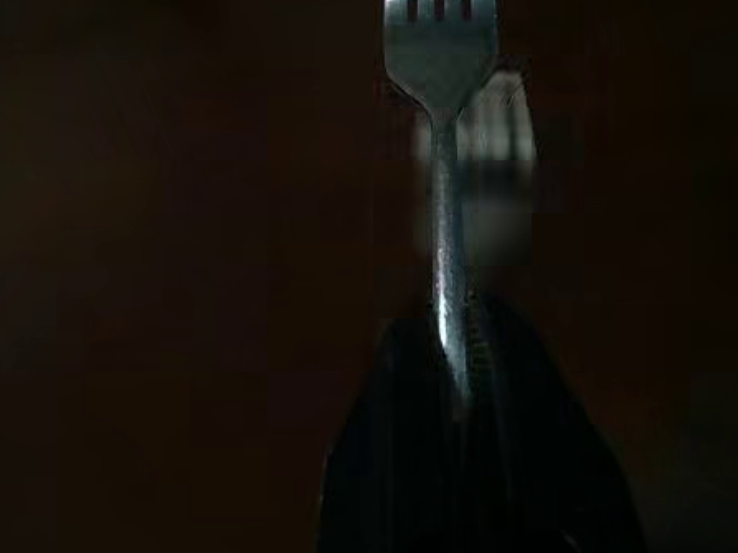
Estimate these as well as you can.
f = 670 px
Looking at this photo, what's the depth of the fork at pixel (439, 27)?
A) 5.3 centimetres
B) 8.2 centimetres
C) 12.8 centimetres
C) 12.8 centimetres

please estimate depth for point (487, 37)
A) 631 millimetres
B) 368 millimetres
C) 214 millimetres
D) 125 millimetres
D) 125 millimetres

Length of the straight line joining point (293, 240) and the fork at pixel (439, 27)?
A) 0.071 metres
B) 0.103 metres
B) 0.103 metres

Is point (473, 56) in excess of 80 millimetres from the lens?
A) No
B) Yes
B) Yes

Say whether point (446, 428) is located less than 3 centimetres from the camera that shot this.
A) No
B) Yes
A) No

